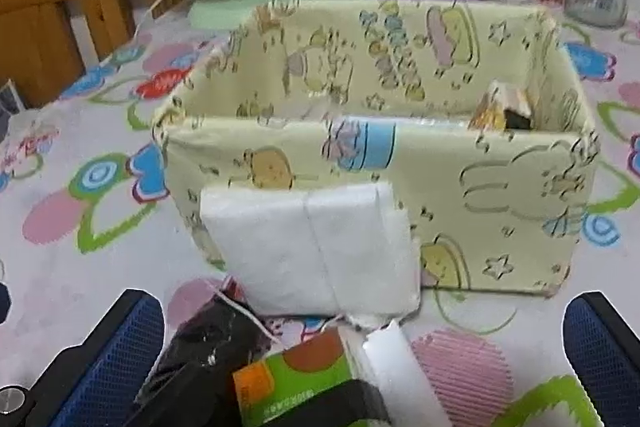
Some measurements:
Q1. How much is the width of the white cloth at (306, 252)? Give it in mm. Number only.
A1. 87

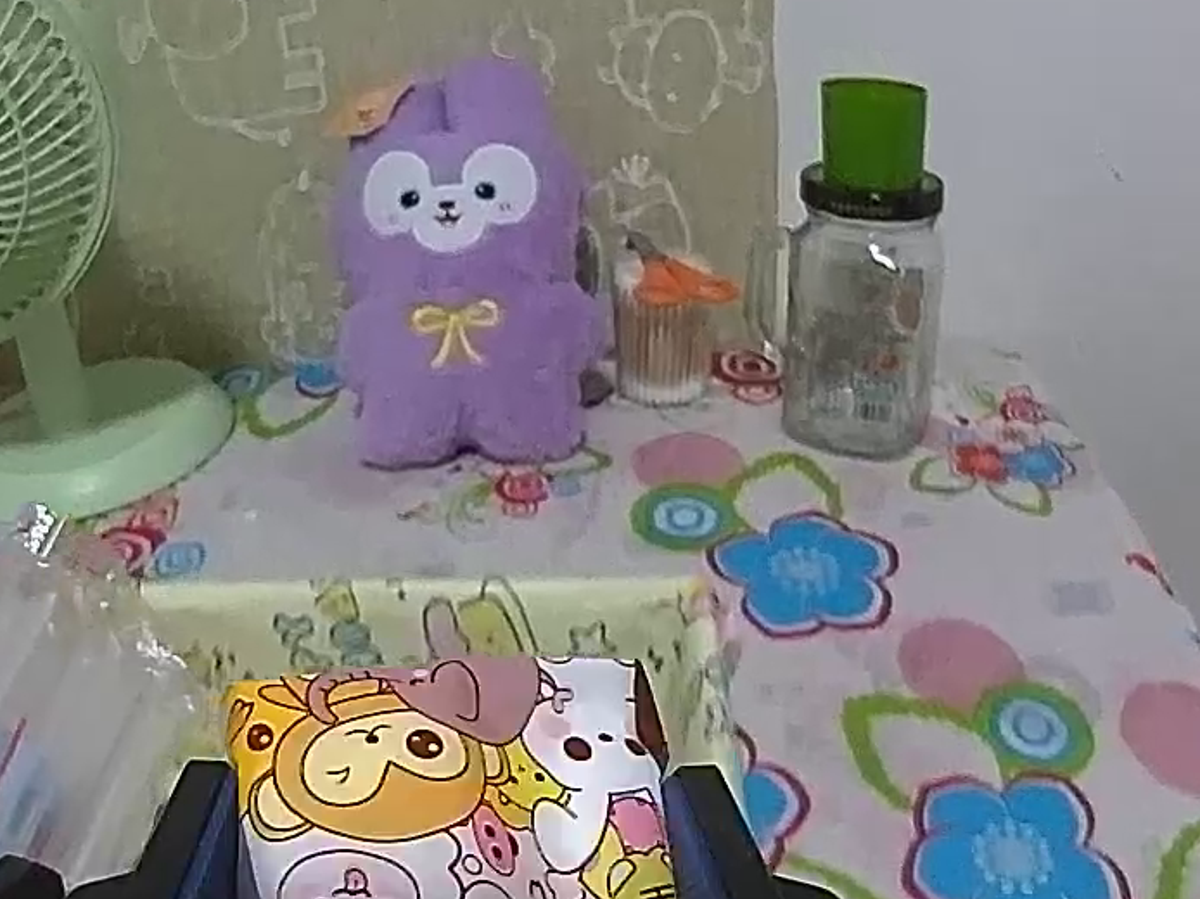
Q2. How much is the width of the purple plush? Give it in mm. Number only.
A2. 126

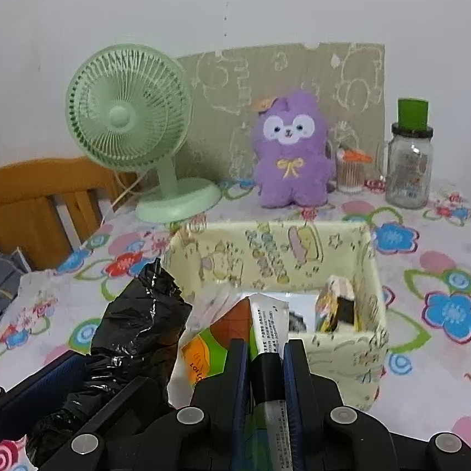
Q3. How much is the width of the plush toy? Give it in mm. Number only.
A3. 128

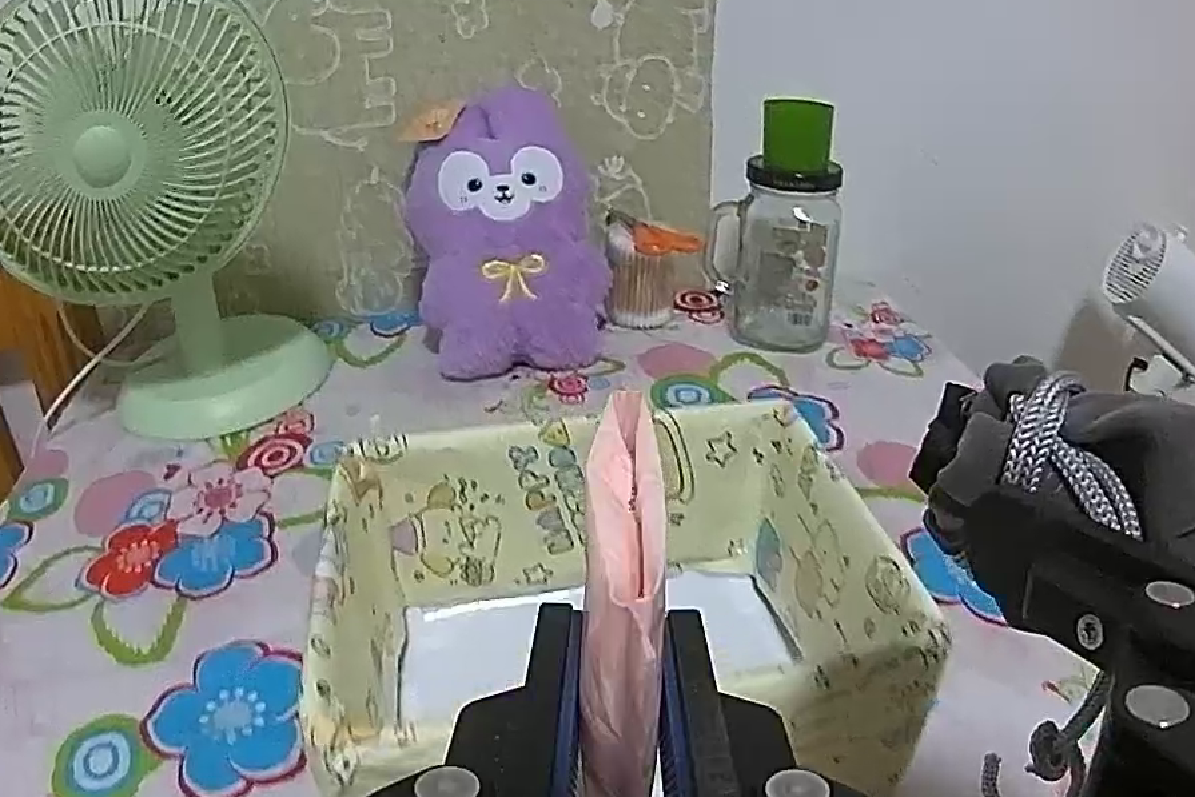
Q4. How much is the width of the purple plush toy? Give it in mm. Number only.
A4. 125

